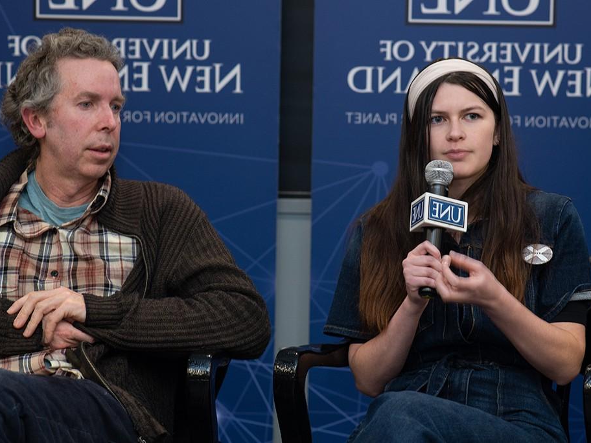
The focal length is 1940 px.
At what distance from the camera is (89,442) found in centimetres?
474

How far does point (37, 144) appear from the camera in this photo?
609cm

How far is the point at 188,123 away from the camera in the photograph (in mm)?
7960

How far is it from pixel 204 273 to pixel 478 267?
132 cm

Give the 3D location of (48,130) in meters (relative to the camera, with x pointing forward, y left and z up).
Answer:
(5.86, 0.75, 0.28)

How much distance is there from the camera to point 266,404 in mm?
7970

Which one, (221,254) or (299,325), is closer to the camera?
(221,254)

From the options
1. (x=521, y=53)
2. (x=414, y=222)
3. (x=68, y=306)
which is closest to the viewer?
(x=414, y=222)

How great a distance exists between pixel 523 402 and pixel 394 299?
21.7 inches

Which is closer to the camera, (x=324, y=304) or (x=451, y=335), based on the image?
(x=451, y=335)

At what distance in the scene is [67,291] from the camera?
5297mm

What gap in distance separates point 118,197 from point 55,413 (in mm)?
1264

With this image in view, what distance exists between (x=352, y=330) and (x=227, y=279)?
0.41 metres

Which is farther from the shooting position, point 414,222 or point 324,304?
point 324,304

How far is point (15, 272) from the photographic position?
5.57 m

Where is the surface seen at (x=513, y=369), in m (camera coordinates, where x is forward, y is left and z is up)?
(4.93, -0.56, -0.38)

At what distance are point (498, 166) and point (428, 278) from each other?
1000mm

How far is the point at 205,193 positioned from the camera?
796 centimetres

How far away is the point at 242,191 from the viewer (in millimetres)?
7919

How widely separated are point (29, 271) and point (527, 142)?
2845mm

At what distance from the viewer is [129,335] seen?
17.1 ft

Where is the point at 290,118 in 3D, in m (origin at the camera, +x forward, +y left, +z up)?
(8.21, 0.02, 0.44)

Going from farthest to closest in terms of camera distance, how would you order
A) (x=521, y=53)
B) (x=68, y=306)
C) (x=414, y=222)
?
(x=521, y=53)
(x=68, y=306)
(x=414, y=222)
